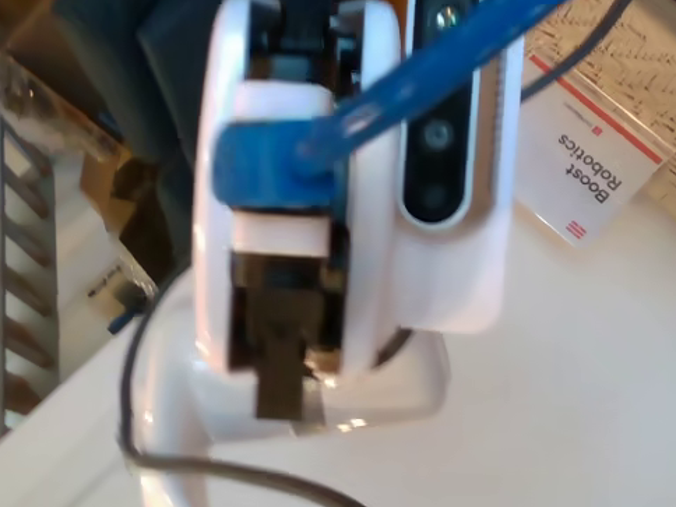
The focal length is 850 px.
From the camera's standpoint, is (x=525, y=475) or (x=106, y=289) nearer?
(x=525, y=475)

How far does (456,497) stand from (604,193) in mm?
620

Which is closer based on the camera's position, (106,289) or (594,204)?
(594,204)

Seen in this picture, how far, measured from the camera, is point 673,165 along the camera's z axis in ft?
5.131

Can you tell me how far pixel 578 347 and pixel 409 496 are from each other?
42.5 cm

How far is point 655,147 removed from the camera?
154.9cm

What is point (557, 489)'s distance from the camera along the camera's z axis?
61.52 inches

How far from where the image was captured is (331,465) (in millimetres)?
1599

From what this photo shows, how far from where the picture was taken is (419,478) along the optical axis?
5.219 ft

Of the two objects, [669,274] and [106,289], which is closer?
[669,274]

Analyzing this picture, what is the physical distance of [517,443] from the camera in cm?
158.7

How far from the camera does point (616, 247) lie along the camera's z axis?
66.06 inches

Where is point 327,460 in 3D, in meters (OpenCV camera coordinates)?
(-0.020, 0.391, 1.601)

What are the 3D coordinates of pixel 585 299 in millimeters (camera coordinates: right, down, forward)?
(475, 89, 1646)

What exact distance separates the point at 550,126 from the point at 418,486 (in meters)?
0.717

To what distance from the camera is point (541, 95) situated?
1.623 metres

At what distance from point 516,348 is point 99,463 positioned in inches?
32.61

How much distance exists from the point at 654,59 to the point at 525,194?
1.051 ft

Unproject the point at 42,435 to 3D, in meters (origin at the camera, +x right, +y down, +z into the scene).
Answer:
(-0.578, 0.355, 1.657)

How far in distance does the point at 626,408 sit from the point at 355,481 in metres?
0.520

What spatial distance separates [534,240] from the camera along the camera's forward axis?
1.670 metres
